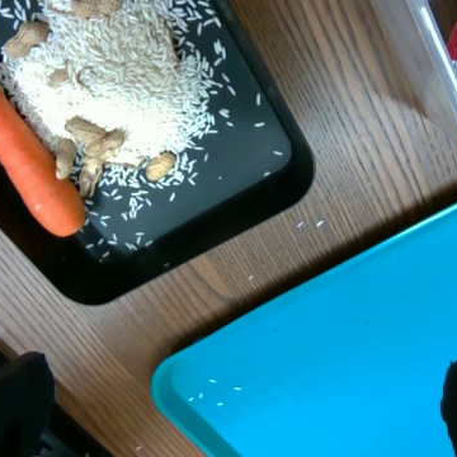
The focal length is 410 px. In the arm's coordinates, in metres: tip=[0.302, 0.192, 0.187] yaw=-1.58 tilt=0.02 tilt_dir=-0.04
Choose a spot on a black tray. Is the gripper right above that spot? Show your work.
Black tray: at (251, 182)
Spot straight below the gripper: (248, 155)
Offset right in the picture ≈ 0.003 m
Offset up in the picture ≈ -0.019 m
Picture right, in the arm's axes = (cos(yaw), sin(yaw)) = (cos(-1.58), sin(-1.58)) = (-0.009, -1.000)
Picture up, in the arm's axes = (-sin(yaw), cos(yaw)) = (1.000, -0.009)
Move = offset right × picture right + offset up × picture up = 0.003 × (-0.009, -1.000) + (-0.019) × (1.000, -0.009) = (-0.019, -0.003) m
Goal = tip + move = (0.302, 0.192) + (-0.019, -0.003) = (0.283, 0.189) m
Length of the move = √((-0.019)² + (-0.003)²) = 0.019 m
Lined up (within 0.02 m)? 0.019 < 0.02, so yes
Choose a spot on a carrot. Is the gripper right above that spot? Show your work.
Carrot: at (51, 197)
Spot straight below the gripper: (248, 155)
Offset right in the picture ≈ -0.122 m
Offset up in the picture ≈ -0.022 m
Picture right, in the arm's axes = (cos(yaw), sin(yaw)) = (cos(-1.58), sin(-1.58)) = (-0.009, -1.000)
Picture up, in the arm's axes = (-sin(yaw), cos(yaw)) = (1.000, -0.009)
Move = offset right × picture right + offset up × picture up = -0.122 × (-0.009, -1.000) + (-0.022) × (1.000, -0.009) = (-0.021, 0.122) m
Goal = tip + move = (0.302, 0.192) + (-0.021, 0.122) = (0.281, 0.314) m
Length of the move = √((-0.021)² + 0.122²) = 0.124 m
Lined up (within 0.02 m)? 0.124 ≥ 0.02, so no
